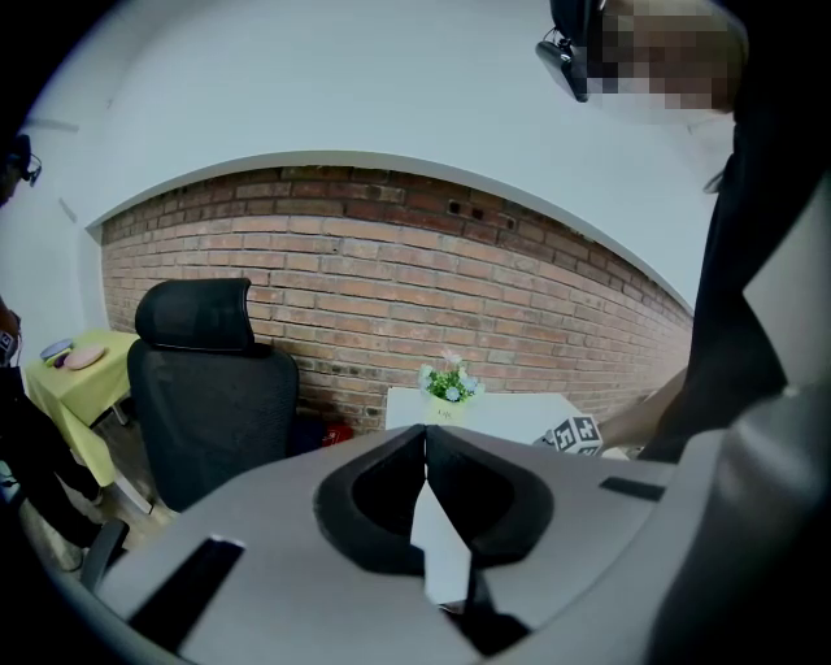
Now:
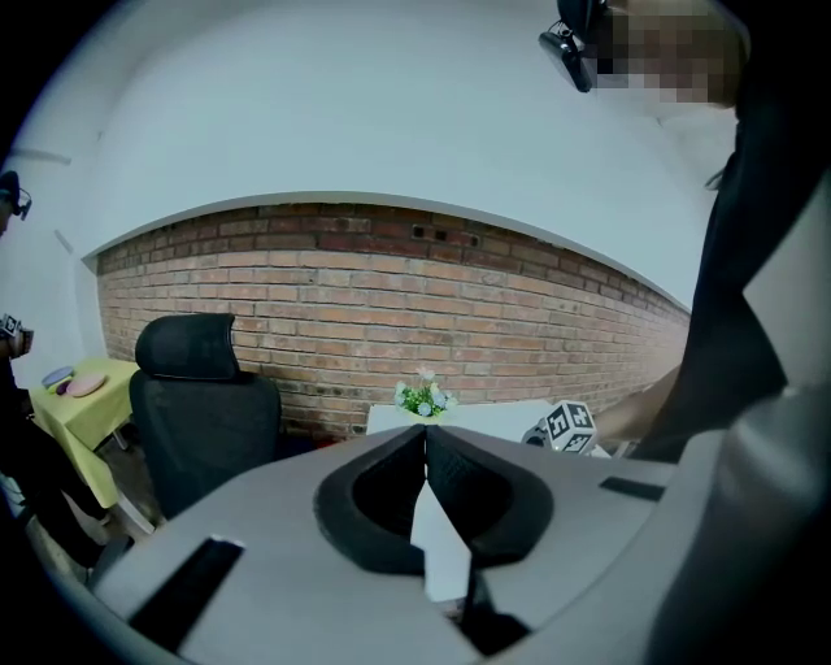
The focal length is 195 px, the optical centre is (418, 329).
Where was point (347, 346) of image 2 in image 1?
[369, 323]
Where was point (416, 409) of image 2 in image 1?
[443, 394]
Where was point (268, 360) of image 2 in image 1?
[281, 334]
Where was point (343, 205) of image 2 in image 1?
[376, 172]
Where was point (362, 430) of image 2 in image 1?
[377, 413]
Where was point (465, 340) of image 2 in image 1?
[492, 326]
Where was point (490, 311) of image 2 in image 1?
[519, 297]
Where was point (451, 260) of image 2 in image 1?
[485, 241]
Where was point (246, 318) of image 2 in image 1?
[259, 288]
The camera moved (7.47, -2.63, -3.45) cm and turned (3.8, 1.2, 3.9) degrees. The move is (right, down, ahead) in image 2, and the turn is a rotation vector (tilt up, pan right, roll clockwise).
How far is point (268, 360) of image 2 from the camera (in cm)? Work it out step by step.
In image 1: (281, 334)
Lens distortion: too large to triangulate
Estimated depth: about 63.2 cm
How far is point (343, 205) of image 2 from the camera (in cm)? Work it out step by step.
In image 1: (376, 172)
Lens distortion: too large to triangulate
Estimated depth: about 54.7 cm
